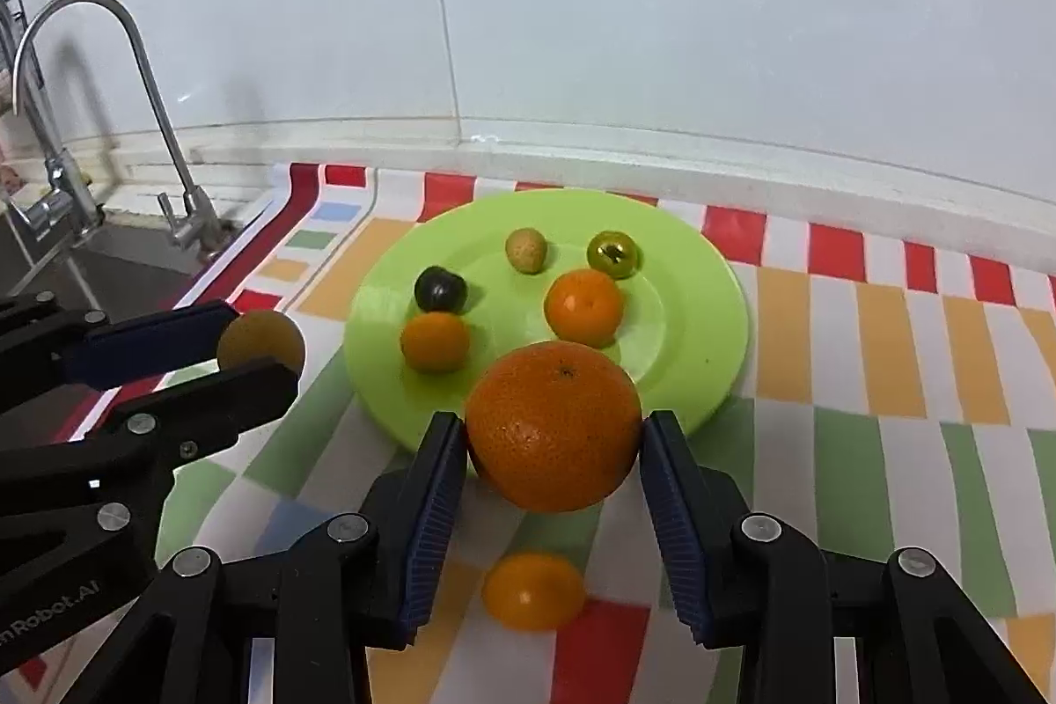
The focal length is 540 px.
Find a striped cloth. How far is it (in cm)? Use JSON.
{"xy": [986, 380], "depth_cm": 24.6}
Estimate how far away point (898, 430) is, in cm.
23.2
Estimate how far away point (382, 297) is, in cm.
30.6
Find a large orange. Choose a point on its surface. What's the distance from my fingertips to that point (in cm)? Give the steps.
Where the fingertips would meet: pixel (558, 430), depth: about 12.9 cm
Large orange: pixel (554, 426), depth: about 10.7 cm
Ahead = object depth - fingertip depth = 10.7 - 12.9 = -2.2 cm
Right of the fingertips: about -0.1 cm
Down from the fingertips: about -0.7 cm
Straight-line distance = sqrt(ahead^2 + right^2 + down^2) = sqrt((-2.2)^2 + (-0.1)^2 + (-0.7)^2) = 2.3 cm
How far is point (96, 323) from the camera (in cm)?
11.2
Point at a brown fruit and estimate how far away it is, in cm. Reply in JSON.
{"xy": [261, 342], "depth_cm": 13.6}
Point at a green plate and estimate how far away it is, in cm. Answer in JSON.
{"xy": [686, 363], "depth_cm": 26.3}
